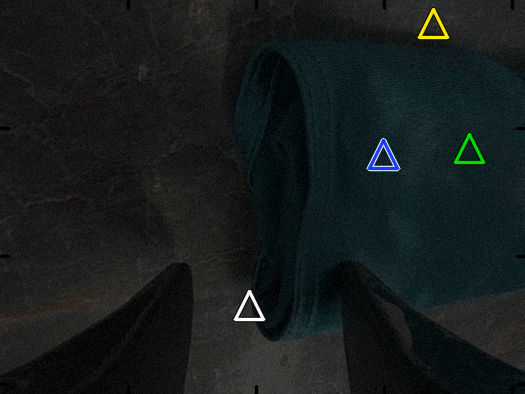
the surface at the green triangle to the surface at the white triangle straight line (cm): 8
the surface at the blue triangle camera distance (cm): 13
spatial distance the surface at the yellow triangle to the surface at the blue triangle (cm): 4
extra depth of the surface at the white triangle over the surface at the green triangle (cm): 3
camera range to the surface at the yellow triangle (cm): 15
